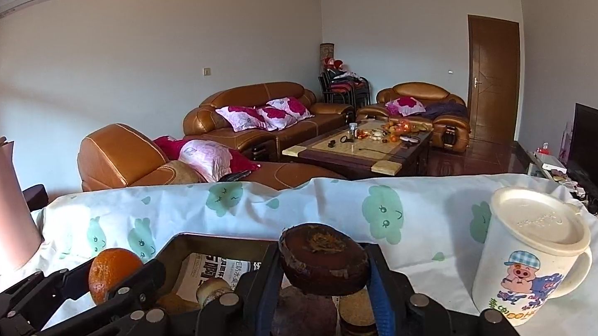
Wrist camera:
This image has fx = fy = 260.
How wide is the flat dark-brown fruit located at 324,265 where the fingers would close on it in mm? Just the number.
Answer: 37
